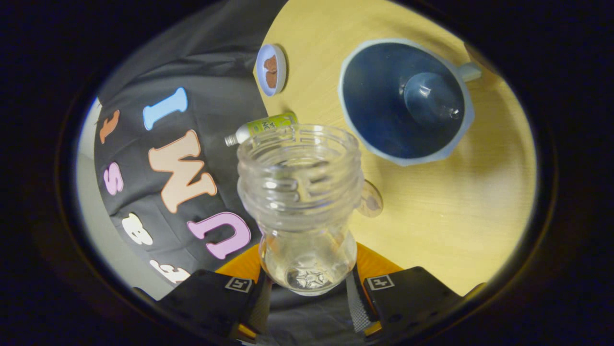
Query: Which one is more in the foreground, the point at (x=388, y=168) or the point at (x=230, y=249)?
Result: the point at (x=388, y=168)
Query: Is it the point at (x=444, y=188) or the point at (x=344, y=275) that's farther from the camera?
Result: the point at (x=444, y=188)
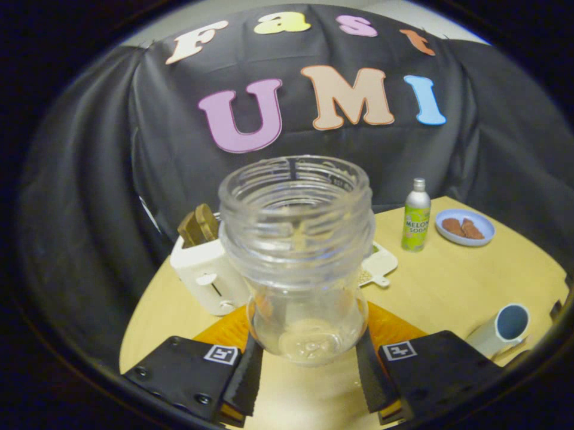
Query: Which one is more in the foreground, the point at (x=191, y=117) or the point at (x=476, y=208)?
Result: the point at (x=191, y=117)
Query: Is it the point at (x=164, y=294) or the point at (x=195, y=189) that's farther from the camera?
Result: the point at (x=195, y=189)
